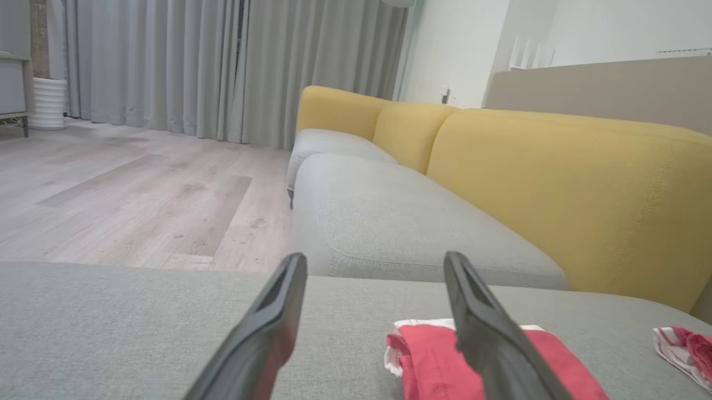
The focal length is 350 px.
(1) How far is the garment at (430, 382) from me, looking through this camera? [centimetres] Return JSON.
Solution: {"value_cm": 19}
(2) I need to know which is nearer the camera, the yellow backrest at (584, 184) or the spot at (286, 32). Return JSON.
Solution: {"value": "yellow backrest at (584, 184)"}
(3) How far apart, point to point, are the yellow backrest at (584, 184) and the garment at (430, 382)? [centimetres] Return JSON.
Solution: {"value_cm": 78}
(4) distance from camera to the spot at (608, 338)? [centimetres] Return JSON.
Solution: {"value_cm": 37}
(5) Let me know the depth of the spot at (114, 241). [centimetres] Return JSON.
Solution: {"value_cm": 118}
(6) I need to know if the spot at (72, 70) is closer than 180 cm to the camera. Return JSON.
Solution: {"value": false}
